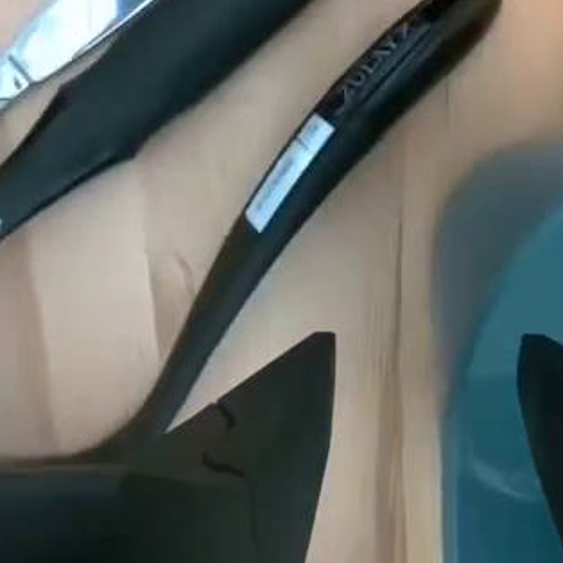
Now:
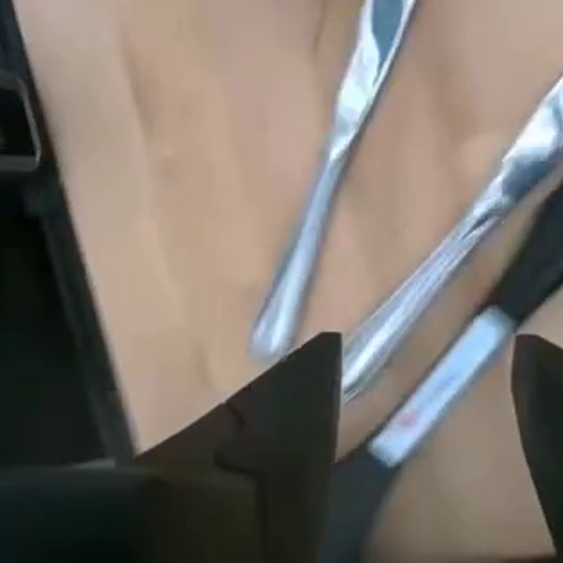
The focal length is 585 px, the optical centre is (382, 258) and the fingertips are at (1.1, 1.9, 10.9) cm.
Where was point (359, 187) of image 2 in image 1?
out of view
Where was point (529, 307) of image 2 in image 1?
[49, 195]
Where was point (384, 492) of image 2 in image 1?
out of view
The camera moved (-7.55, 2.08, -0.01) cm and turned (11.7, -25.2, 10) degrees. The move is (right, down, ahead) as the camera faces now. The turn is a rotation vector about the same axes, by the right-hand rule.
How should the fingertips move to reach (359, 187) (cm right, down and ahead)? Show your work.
Same point in image 1: out of view, so can't triangulate
Estimated depth ≈ 24.9 cm
Right of the camera = (x − centre x) × depth ÷ focal length = (359 − 382) × 24.9 ÷ 585 = -1.0 cm
Down from the camera = (y − centre y) × depth ÷ focal length = (187 − 258) × 24.9 ÷ 585 = -3.0 cm
From the fingertips = (right, down, depth) − fingertips = (-1.0, -3.0, 24.9) − (1.1, 1.9, 10.9) = (-2.1, -4.9, 14.0) cm
Between the fingers? no
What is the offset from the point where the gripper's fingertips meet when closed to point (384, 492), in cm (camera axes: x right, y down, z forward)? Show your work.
Same point in image 1: out of view, so can't triangulate
Estimated depth ≈ 23.7 cm
Right of the camera = (x − centre x) × depth ÷ focal length = (384 − 382) × 23.7 ÷ 585 = 0.1 cm
Down from the camera = (y − centre y) × depth ÷ focal length = (492 − 258) × 23.7 ÷ 585 = 9.5 cm
From the fingertips = (right, down, depth) − fingertips = (0.1, 9.5, 23.7) − (1.1, 1.9, 10.9) = (-1.0, 7.6, 12.8) cm
Between the fingers? no
